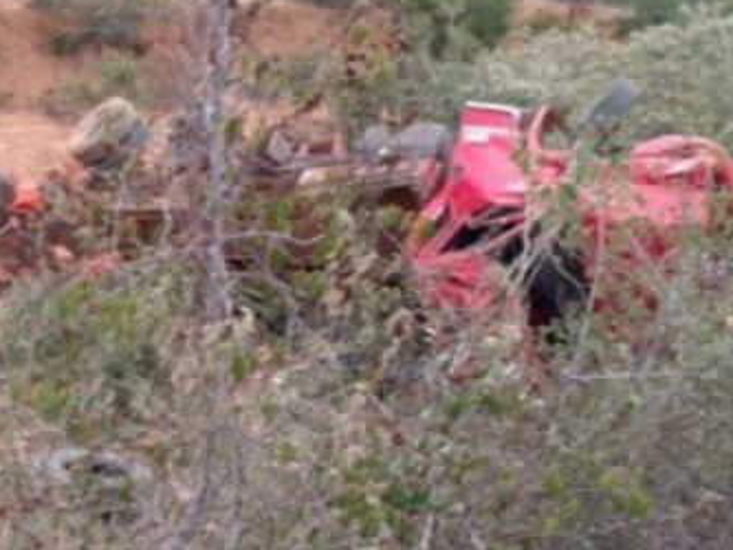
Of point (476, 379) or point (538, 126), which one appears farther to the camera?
point (538, 126)

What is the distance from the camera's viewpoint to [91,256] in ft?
9.89

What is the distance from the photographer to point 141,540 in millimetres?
2701

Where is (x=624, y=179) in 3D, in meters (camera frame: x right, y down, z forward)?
(0.71, -0.27, 4.30)

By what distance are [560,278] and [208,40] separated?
2580 millimetres

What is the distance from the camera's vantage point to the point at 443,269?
394 cm

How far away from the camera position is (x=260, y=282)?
2.69m

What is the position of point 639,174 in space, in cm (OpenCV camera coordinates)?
(89, -33, 511)

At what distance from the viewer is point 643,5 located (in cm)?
1773

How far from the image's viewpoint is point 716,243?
434 centimetres

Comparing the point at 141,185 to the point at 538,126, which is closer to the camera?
the point at 141,185

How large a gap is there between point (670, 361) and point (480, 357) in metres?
1.00

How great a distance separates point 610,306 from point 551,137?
148cm

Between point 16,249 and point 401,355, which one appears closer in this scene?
point 401,355

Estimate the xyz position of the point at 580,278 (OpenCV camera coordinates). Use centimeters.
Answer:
(67, 1, 483)

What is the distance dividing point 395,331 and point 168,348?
3.95 ft

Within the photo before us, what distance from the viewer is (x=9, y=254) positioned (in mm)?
6230

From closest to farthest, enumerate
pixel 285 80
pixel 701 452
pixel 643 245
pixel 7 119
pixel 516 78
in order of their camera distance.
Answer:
pixel 285 80 < pixel 701 452 < pixel 643 245 < pixel 516 78 < pixel 7 119

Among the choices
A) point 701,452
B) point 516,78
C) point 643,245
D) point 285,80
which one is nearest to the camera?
point 285,80

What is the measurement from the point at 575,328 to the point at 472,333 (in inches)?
32.4

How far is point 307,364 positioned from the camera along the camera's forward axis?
9.18 feet

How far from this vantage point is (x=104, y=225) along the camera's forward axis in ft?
9.03

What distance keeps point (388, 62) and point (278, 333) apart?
761 millimetres
